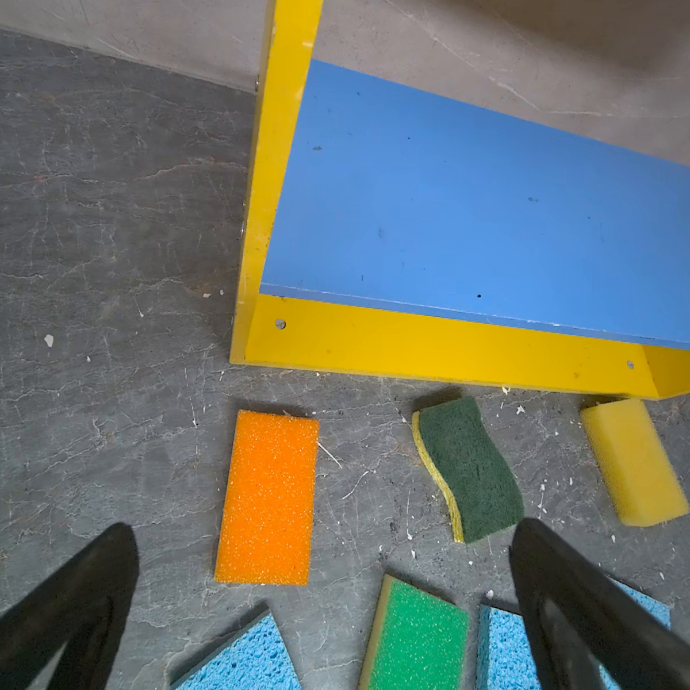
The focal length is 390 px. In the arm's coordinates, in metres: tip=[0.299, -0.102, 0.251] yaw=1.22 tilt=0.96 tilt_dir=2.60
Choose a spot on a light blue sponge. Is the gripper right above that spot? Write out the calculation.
Light blue sponge: at (505, 659)
Going straight down, the gripper lands at: (248, 540)
Error right in the image ≈ 0.207 m
Error up in the image ≈ -0.079 m
Image right, in the arm's axes = (cos(yaw), sin(yaw)) = (cos(1.22), sin(1.22)) = (0.344, 0.939)
Image up, in the arm's axes = (-sin(yaw), cos(yaw)) = (-0.939, 0.344)
Move = error right · image right + error up · image up = 0.207 · (0.344, 0.939) + (-0.079) · (-0.939, 0.344) = (0.145, 0.167) m
Target = tip + move = (0.299, -0.102) + (0.145, 0.167) = (0.444, 0.065) m
Length of the move = √(0.145² + 0.167²) = 0.221 m
Lined up (within 0.02 m)? 0.221 ≥ 0.02, so no
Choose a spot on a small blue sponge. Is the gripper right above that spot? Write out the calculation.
Small blue sponge: at (248, 664)
Going straight down, the gripper lands at: (248, 540)
Error right in the image ≈ 0.007 m
Error up in the image ≈ -0.071 m
Image right, in the arm's axes = (cos(yaw), sin(yaw)) = (cos(1.22), sin(1.22)) = (0.344, 0.939)
Image up, in the arm's axes = (-sin(yaw), cos(yaw)) = (-0.939, 0.344)
Move = error right · image right + error up · image up = 0.007 · (0.344, 0.939) + (-0.071) · (-0.939, 0.344) = (0.069, -0.018) m
Target = tip + move = (0.299, -0.102) + (0.069, -0.018) = (0.368, -0.120) m
Length of the move = √(0.069² + (-0.018)²) = 0.071 m
Lined up (within 0.02 m)? 0.071 ≥ 0.02, so no
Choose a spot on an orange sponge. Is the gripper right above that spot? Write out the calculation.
Orange sponge: at (271, 485)
Going straight down, the gripper lands at: (248, 540)
Error right in the image ≈ 0.014 m
Error up in the image ≈ 0.036 m
Image right, in the arm's axes = (cos(yaw), sin(yaw)) = (cos(1.22), sin(1.22)) = (0.344, 0.939)
Image up, in the arm's axes = (-sin(yaw), cos(yaw)) = (-0.939, 0.344)
Move = error right · image right + error up · image up = 0.014 · (0.344, 0.939) + 0.036 · (-0.939, 0.344) = (-0.029, 0.026) m
Target = tip + move = (0.299, -0.102) + (-0.029, 0.026) = (0.270, -0.076) m
Length of the move = √((-0.029)² + 0.026²) = 0.039 m
Lined up (within 0.02 m)? 0.039 ≥ 0.02, so no
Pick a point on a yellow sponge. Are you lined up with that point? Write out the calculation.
Yellow sponge: at (639, 475)
Going straight down, the gripper lands at: (248, 540)
Error right in the image ≈ 0.382 m
Error up in the image ≈ 0.053 m
Image right, in the arm's axes = (cos(yaw), sin(yaw)) = (cos(1.22), sin(1.22)) = (0.344, 0.939)
Image up, in the arm's axes = (-sin(yaw), cos(yaw)) = (-0.939, 0.344)
Move = error right · image right + error up · image up = 0.382 · (0.344, 0.939) + 0.053 · (-0.939, 0.344) = (0.082, 0.377) m
Target = tip + move = (0.299, -0.102) + (0.082, 0.377) = (0.381, 0.275) m
Length of the move = √(0.082² + 0.377²) = 0.386 m
Lined up (within 0.02 m)? 0.386 ≥ 0.02, so no
